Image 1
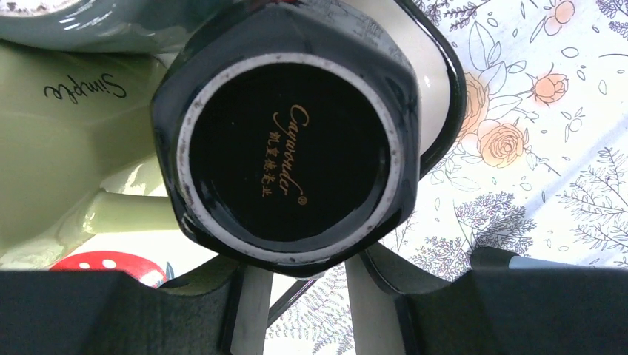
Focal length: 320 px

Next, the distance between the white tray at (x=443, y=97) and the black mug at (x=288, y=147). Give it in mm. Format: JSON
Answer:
{"answer_mm": 124}
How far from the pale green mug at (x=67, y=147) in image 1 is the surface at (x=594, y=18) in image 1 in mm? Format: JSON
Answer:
{"answer_mm": 243}
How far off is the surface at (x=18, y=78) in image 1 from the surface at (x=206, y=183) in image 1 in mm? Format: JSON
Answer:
{"answer_mm": 64}
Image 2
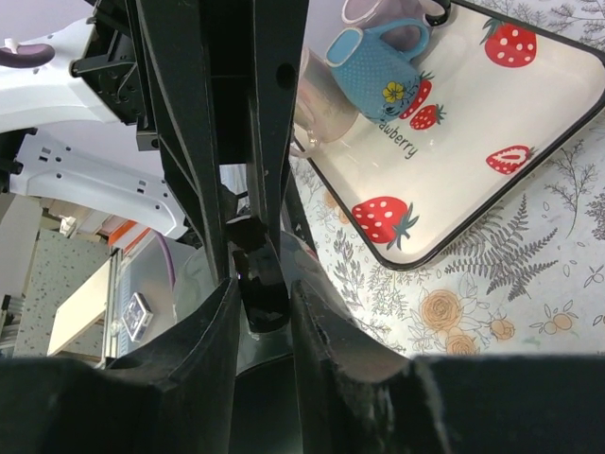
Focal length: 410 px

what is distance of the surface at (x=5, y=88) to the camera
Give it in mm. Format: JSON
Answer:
{"answer_mm": 284}
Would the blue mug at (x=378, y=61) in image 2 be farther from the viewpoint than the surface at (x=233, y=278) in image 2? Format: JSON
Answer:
{"answer": true}
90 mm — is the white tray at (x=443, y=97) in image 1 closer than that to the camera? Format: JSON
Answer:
{"answer": false}
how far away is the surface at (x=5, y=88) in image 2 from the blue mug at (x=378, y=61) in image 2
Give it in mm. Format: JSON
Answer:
{"answer_mm": 367}
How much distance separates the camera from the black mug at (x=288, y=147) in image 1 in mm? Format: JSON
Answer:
{"answer_mm": 70}
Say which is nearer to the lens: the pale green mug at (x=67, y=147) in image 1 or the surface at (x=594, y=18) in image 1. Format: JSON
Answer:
{"answer": "pale green mug at (x=67, y=147) in image 1"}
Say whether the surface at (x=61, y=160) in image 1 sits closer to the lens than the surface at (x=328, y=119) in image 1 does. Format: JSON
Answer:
{"answer": false}
